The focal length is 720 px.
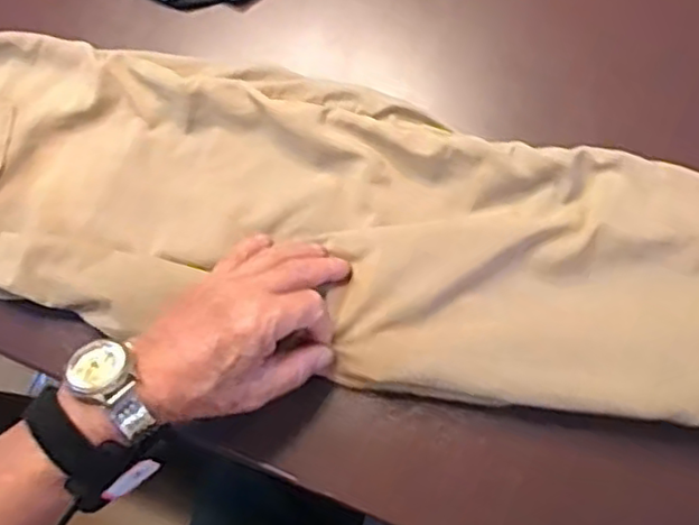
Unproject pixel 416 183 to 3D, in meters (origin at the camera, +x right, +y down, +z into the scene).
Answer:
(0.054, -0.063, 0.565)

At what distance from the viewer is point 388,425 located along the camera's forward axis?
52.9 centimetres

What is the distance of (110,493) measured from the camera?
0.487 metres

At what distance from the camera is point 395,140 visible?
555 mm

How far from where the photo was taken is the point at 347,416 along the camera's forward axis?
533mm

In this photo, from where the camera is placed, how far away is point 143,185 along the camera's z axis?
23.77 inches

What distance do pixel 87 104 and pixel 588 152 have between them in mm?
408

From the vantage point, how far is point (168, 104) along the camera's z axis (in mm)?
608

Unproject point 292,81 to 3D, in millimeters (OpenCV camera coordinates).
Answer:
(-45, -151, 600)

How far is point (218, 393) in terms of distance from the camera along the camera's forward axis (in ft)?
1.519

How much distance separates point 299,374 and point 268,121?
8.24 inches

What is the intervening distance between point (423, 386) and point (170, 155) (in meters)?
0.282

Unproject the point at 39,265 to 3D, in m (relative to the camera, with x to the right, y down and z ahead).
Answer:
(-0.230, 0.001, 0.559)

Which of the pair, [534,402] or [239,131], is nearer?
[534,402]

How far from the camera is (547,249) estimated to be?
524mm

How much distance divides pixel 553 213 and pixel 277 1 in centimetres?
31.3

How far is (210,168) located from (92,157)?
0.099 m

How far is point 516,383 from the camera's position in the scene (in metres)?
0.510

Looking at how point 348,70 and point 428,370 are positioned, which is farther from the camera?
point 348,70

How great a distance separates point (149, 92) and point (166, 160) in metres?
0.059
